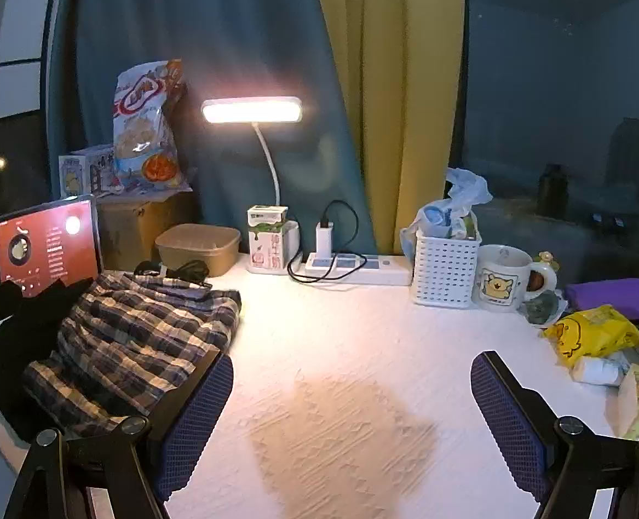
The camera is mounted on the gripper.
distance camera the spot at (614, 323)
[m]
The spot at (614, 323) sits about 0.310 m away.
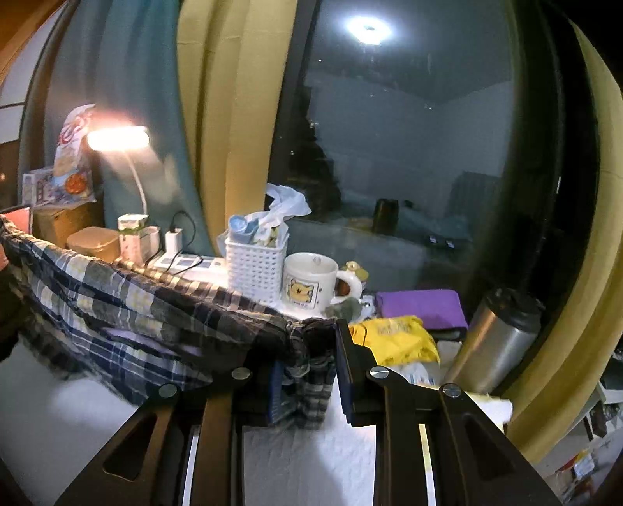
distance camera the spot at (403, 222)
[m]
The spot at (403, 222) sits about 0.649 m away.
